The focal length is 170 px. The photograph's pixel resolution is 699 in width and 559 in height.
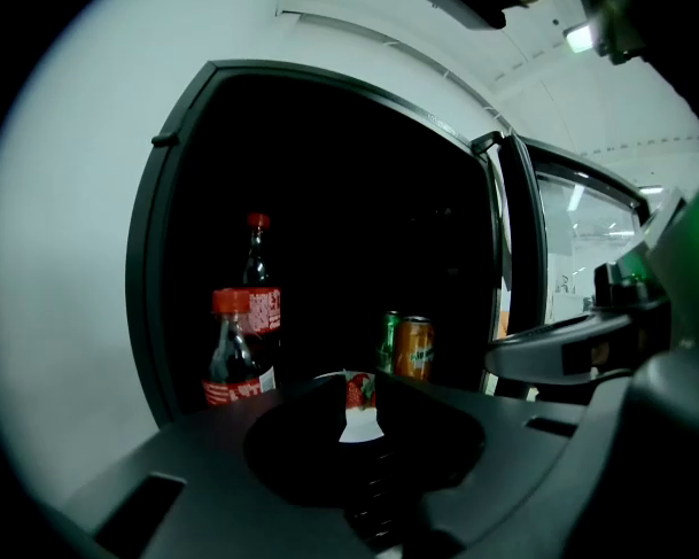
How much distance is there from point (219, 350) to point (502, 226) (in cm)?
34.8

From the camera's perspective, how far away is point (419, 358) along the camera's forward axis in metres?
0.226

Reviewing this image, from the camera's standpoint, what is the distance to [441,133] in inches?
5.88

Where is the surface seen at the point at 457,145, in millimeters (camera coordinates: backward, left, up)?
(-160, -129, 167)

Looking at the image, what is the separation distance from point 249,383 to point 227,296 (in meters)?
0.064

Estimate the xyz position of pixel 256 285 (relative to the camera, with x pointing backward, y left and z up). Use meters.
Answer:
(-0.169, 0.096, -0.005)

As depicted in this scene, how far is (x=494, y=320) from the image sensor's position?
0.614 feet

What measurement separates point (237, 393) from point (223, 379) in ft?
0.044

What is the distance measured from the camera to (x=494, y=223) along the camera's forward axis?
186 millimetres

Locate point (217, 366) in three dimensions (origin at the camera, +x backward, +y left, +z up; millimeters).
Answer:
(-98, 93, -60)

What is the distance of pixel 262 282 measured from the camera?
17.4cm

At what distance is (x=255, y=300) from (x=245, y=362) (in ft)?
0.218

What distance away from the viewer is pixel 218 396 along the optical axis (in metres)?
0.092

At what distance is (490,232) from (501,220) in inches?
1.54

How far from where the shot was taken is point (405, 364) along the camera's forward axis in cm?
23.3

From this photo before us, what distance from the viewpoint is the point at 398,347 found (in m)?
0.247

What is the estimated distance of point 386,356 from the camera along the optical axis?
0.279 metres

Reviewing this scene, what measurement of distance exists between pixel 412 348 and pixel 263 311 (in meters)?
0.201
